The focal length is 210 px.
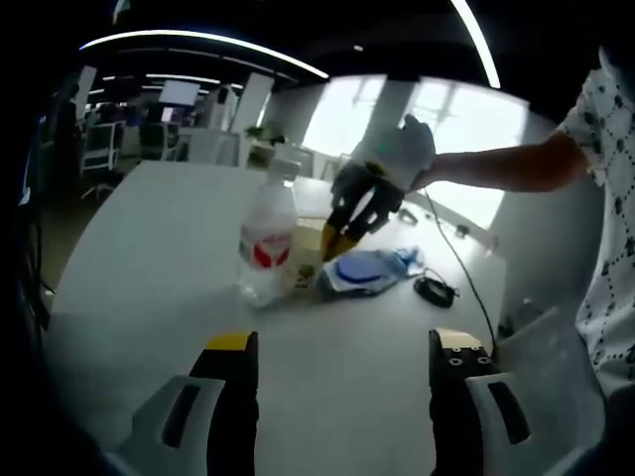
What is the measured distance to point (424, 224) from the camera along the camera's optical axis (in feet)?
4.017

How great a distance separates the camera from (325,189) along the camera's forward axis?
3.536 feet

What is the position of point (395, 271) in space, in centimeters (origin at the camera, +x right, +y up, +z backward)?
(13.0, -6.1, -45.9)

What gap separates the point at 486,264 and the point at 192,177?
1.464 m

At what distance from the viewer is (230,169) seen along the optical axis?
0.849 meters

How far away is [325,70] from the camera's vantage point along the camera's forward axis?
135.86 inches

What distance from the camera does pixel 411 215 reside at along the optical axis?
1.148 meters

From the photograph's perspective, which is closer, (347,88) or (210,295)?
(210,295)

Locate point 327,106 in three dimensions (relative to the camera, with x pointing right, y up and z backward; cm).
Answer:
(-19.5, 280.6, -363.0)

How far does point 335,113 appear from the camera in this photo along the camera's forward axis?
351.3cm

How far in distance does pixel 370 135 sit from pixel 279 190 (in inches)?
4.31

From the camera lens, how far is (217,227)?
14.92 inches

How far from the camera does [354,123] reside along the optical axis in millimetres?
3246

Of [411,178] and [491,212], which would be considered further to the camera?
[491,212]

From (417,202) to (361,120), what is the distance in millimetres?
1782

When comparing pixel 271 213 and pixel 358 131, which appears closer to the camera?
pixel 271 213

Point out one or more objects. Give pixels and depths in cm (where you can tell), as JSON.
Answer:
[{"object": "clear bottle", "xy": [268, 238]}, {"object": "blue pouch", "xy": [365, 270], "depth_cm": 41.5}]

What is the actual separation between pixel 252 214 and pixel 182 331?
5.99 inches
